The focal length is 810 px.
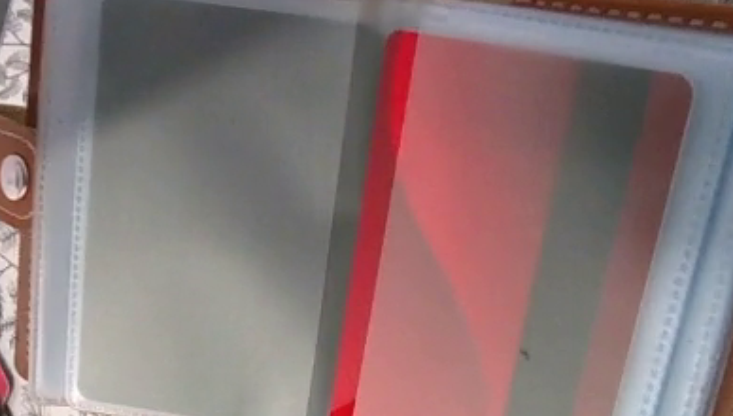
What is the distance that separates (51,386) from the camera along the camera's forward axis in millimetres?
168

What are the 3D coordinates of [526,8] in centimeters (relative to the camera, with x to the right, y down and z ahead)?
(2.4, -3.1, 13.1)

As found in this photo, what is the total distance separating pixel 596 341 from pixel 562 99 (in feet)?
0.123

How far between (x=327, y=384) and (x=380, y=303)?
0.023 meters

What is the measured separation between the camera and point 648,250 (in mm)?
123

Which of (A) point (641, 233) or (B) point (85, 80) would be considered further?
(B) point (85, 80)

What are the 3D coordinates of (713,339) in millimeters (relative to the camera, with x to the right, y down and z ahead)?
(48, 18, 121)

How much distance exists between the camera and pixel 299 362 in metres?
0.164

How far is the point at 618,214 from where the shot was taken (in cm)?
12.5

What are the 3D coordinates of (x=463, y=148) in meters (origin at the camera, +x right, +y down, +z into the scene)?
(0.016, -0.010, 0.140)

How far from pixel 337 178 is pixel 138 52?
0.146ft

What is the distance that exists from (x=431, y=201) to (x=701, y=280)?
45 mm

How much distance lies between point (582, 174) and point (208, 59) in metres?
0.069

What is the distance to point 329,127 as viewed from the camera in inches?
6.00

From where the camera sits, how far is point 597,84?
0.124m

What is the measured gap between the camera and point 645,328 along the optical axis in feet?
0.410

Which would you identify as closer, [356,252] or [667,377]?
[667,377]

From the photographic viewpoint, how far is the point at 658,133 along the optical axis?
0.394 feet

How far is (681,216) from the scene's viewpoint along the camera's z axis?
0.120 meters

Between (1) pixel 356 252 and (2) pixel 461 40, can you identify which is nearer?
(2) pixel 461 40
